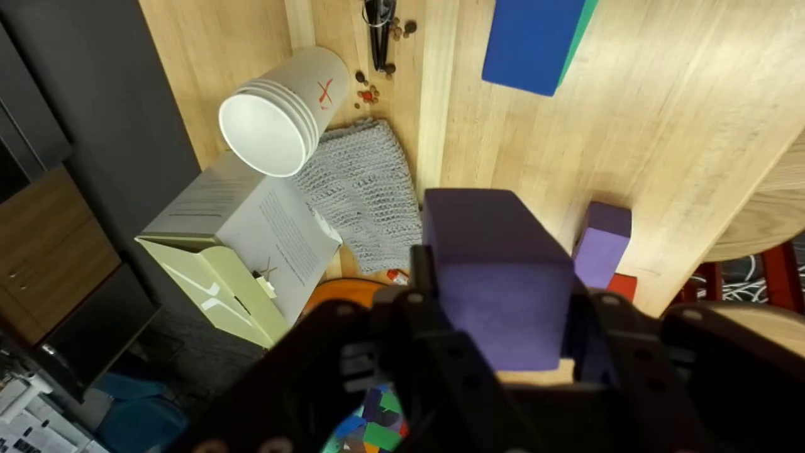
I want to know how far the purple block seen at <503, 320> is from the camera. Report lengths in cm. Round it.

13 cm.

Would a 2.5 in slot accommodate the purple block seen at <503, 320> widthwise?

Yes.

